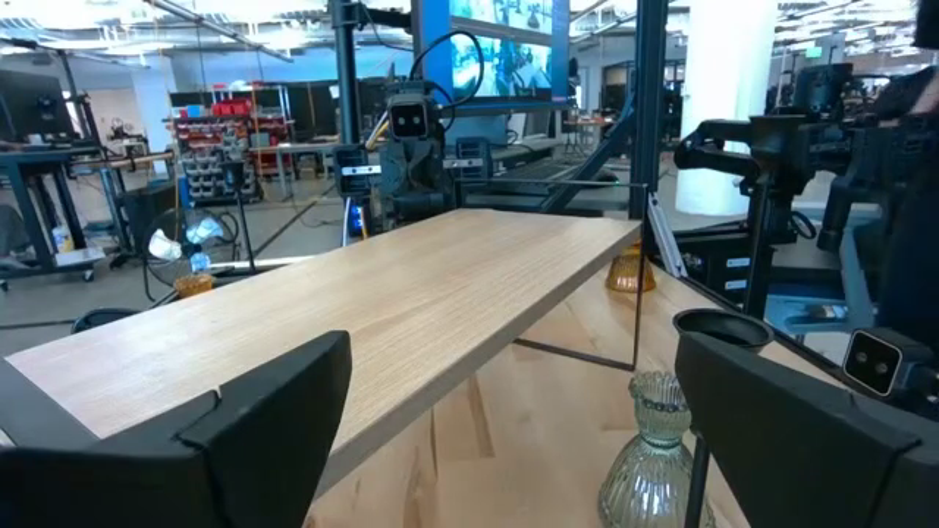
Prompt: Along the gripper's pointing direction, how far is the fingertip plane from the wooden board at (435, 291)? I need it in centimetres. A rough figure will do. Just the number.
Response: 16

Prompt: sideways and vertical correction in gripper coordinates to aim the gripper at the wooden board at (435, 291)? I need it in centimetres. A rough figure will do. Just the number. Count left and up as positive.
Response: [3, -5]

